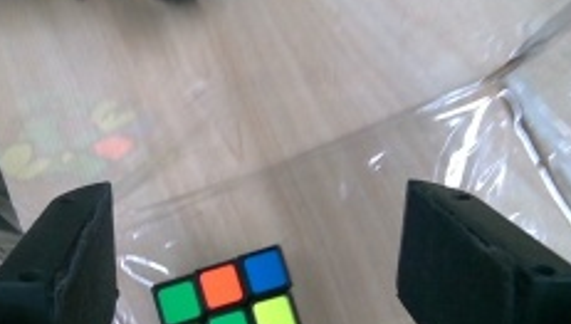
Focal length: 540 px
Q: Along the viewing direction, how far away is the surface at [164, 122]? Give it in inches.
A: Roughly 11.5 inches.
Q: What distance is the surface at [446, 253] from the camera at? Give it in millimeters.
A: Approximately 90 millimeters.
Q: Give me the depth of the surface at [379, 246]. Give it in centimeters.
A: The camera is 28.0 centimeters from the surface at [379, 246].
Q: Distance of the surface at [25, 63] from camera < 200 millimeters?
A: No
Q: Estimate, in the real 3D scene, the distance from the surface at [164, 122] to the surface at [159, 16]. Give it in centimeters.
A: About 6.3 centimeters apart.
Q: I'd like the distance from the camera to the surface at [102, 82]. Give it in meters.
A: Around 0.296 meters.
